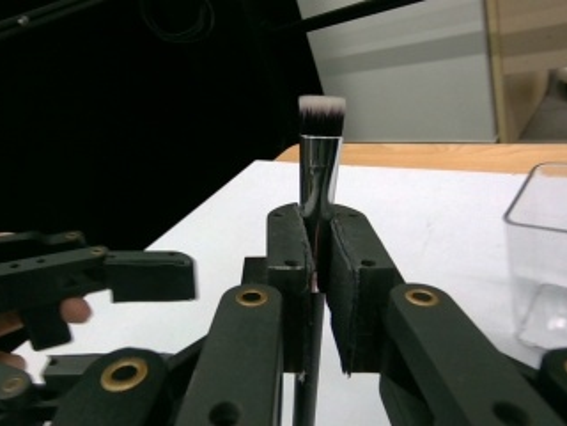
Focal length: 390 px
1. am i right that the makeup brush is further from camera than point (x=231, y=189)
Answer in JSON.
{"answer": false}
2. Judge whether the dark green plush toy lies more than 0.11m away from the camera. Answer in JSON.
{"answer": null}
